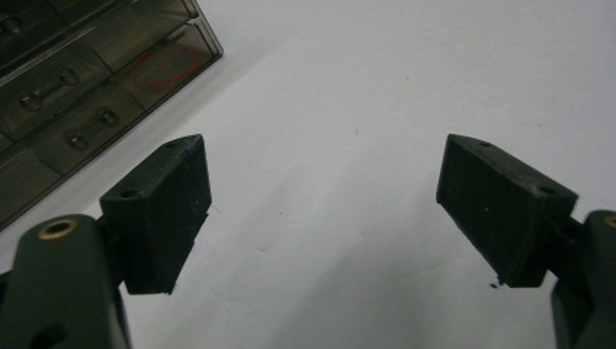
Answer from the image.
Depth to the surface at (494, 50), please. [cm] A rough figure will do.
Its depth is about 18 centimetres.
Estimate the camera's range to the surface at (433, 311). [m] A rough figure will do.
I'd estimate 0.11 metres.
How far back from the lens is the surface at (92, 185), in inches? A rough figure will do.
Roughly 8 inches from the viewpoint.
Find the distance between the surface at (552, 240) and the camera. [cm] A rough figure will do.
Roughly 7 centimetres.
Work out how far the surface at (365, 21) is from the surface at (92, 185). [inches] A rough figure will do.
They're about 9 inches apart.
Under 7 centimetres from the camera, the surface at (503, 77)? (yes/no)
No.
